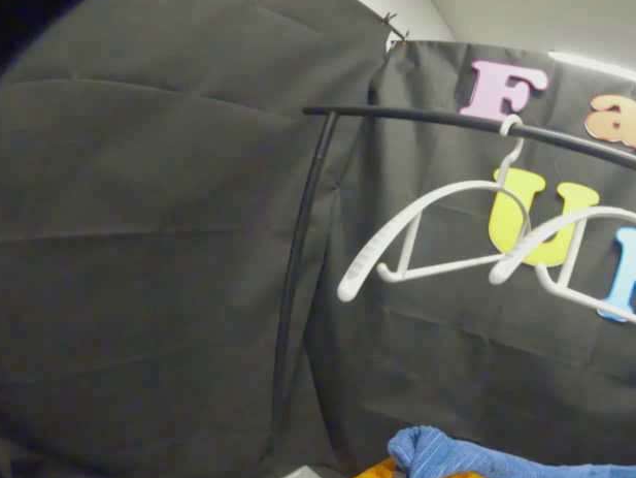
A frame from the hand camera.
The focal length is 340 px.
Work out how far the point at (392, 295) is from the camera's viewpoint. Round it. Approx. 38 inches
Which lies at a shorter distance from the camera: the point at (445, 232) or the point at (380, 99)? The point at (445, 232)
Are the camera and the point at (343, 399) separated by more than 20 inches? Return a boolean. True
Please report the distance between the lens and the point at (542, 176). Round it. Approx. 33 inches
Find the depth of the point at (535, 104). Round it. Approx. 35 inches
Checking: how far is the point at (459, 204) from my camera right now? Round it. Approx. 38 inches
